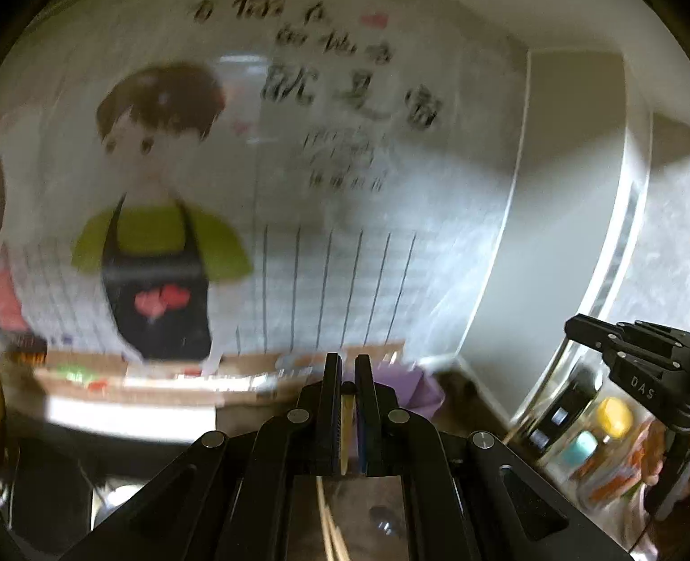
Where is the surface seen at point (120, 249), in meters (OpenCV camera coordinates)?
(-0.283, -0.041, 0.261)

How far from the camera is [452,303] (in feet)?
1.54

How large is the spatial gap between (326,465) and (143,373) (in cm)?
44.7

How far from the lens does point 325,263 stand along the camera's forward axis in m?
0.36

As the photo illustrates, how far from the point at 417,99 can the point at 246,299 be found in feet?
1.12

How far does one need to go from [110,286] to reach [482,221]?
569 millimetres

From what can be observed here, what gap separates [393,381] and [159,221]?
39.5 centimetres

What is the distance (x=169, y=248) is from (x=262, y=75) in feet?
0.75

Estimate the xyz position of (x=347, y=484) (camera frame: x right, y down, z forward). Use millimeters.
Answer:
(4, 289, 314)

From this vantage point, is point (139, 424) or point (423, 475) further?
point (139, 424)

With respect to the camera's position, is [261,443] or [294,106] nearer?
[261,443]

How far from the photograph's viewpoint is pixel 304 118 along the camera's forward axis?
0.27 m

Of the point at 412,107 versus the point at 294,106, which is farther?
the point at 412,107

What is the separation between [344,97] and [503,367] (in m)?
0.49

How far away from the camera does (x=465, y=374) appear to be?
502mm

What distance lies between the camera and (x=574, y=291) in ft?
0.96

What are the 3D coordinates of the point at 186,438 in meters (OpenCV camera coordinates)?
(-0.255, 0.249, 0.334)

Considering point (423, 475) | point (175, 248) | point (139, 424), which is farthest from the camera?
point (139, 424)

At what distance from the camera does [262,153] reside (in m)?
0.27

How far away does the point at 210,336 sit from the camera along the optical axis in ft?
1.17

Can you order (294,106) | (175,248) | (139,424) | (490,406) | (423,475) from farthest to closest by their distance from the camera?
1. (490,406)
2. (139,424)
3. (175,248)
4. (294,106)
5. (423,475)

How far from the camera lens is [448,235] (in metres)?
0.40

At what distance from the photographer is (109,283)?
27.2 cm
